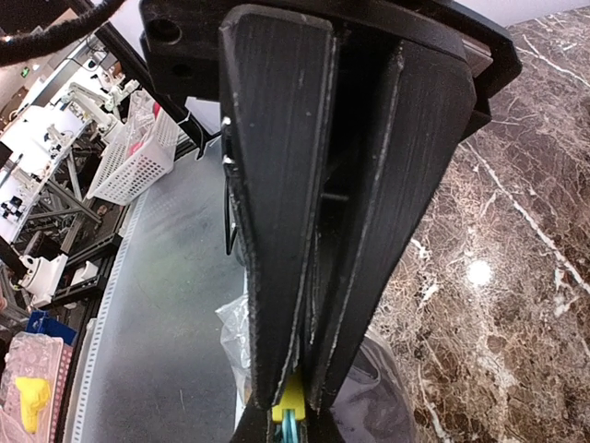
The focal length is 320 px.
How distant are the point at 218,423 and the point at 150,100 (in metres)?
0.739

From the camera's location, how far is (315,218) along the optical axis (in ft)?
0.171

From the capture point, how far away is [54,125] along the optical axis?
2.915 m

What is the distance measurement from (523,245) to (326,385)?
27.4cm

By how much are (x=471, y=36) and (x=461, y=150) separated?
12.24 inches

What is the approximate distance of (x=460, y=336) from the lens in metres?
0.226

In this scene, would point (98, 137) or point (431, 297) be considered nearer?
point (431, 297)

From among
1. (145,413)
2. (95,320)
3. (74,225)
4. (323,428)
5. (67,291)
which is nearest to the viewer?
(323,428)

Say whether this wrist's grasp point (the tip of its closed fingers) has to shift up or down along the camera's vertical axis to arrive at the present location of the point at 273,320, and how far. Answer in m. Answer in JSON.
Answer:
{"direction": "up", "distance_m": 0.034}

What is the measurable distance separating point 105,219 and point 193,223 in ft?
10.193

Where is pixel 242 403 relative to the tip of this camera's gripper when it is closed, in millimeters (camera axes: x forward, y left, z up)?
(195, 45, -136)

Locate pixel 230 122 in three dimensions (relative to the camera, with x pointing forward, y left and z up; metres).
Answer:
(0.050, 0.009, 0.016)

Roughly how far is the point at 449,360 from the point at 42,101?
105.3 centimetres

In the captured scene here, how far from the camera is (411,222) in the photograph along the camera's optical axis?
54 mm

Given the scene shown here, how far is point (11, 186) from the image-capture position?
2.289m

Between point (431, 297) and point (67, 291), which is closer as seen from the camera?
point (431, 297)

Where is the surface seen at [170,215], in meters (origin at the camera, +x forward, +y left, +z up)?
(0.590, 0.227, 0.013)

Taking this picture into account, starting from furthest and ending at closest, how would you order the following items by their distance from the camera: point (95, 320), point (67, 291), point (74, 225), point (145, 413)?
point (74, 225) → point (67, 291) → point (95, 320) → point (145, 413)

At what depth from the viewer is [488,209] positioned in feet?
0.900

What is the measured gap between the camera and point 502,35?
0.201 ft

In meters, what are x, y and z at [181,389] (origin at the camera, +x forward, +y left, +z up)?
(0.336, 0.129, -0.204)

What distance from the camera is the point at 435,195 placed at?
1.042 feet

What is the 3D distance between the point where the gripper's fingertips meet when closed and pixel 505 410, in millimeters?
205

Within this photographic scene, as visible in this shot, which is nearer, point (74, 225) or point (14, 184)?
point (14, 184)

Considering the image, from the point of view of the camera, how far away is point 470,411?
0.186m

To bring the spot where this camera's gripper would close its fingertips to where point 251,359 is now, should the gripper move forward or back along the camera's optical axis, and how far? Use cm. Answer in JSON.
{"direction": "back", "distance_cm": 3.4}

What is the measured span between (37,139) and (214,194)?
365.5cm
